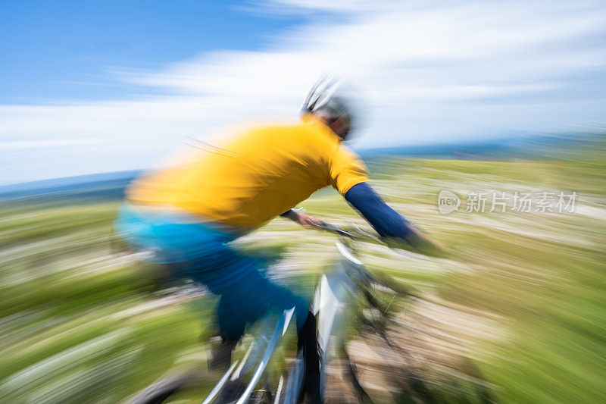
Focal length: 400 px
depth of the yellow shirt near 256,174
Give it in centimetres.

105.3

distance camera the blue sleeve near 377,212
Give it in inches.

40.3

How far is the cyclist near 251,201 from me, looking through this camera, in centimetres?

106.7

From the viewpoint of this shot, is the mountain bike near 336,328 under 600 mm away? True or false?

false

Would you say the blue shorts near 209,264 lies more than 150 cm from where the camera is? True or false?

false

